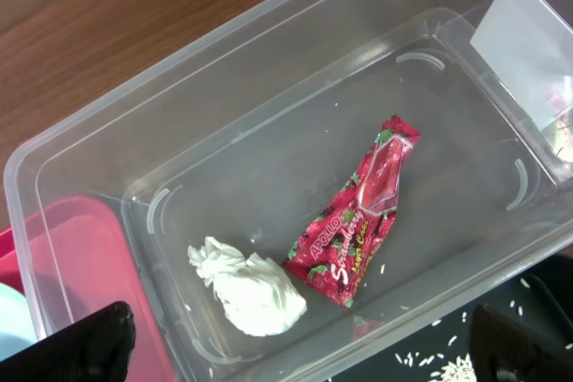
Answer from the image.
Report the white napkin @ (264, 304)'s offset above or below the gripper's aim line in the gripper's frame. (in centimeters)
The gripper's vertical error to the white napkin @ (264, 304), expressed in its own frame, is 8.0 cm down.
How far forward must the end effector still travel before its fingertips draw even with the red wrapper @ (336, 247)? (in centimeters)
For the fingertips to be even with the red wrapper @ (336, 247), the arm must advance 13.3 cm.
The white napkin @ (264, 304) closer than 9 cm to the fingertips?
No.
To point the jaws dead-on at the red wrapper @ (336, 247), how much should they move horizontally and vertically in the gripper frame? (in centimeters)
Aligning the claw with the red wrapper @ (336, 247) in the gripper's frame takes 2.4 cm right and 6.5 cm down.
